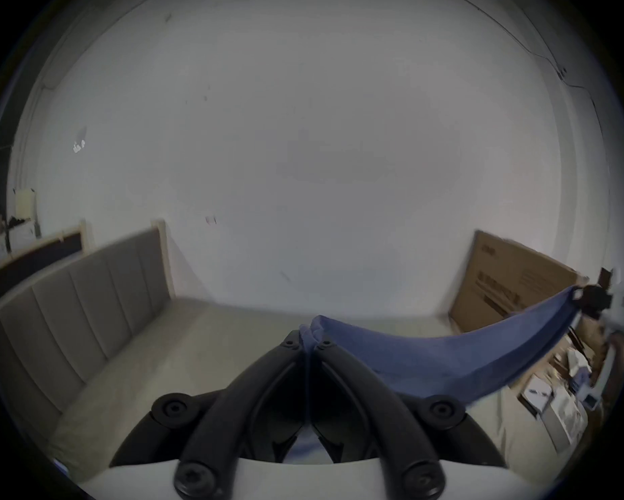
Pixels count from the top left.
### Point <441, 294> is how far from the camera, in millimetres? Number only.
833

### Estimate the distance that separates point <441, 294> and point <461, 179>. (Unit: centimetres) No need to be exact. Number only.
58

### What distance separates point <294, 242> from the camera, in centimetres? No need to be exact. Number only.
75

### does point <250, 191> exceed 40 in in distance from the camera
No

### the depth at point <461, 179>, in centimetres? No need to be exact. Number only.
66

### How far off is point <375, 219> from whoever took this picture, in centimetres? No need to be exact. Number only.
72

